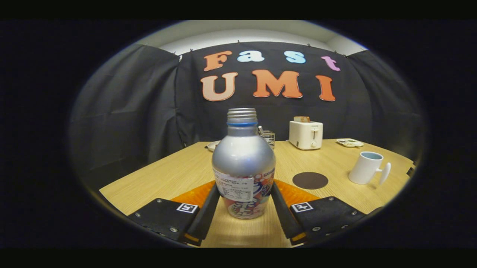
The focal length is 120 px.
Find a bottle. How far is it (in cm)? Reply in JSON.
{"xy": [244, 160], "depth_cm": 9.7}
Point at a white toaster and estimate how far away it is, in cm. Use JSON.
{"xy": [305, 138], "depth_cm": 48.8}
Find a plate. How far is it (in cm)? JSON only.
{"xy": [209, 145], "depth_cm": 60.7}
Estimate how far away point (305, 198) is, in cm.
8.6
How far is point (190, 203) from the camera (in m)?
0.085
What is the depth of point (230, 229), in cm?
12.8
